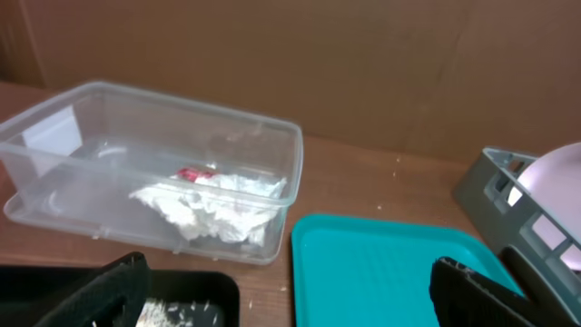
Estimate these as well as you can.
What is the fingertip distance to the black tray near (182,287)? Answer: 23.1cm
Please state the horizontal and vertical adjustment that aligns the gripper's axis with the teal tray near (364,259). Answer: Right by 9.7cm / down by 21.2cm
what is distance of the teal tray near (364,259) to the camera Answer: 38.9cm
